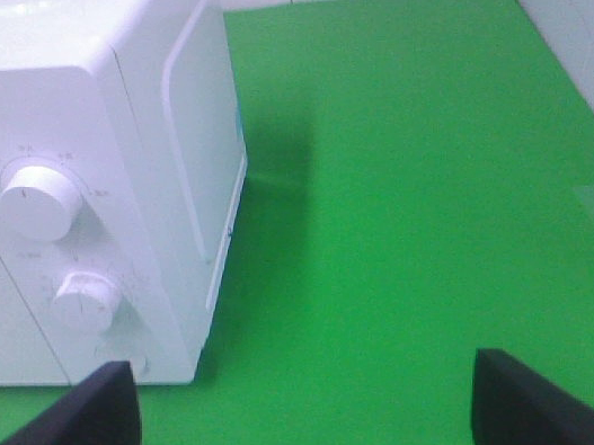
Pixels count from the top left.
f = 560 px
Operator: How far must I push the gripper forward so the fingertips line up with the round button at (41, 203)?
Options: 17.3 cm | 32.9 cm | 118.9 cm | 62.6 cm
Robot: 17.3 cm
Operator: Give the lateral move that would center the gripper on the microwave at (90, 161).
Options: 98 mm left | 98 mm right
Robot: 98 mm left
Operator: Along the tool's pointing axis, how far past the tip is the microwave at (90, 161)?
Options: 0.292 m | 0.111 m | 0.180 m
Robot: 0.180 m
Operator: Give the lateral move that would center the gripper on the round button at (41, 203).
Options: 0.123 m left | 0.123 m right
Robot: 0.123 m left
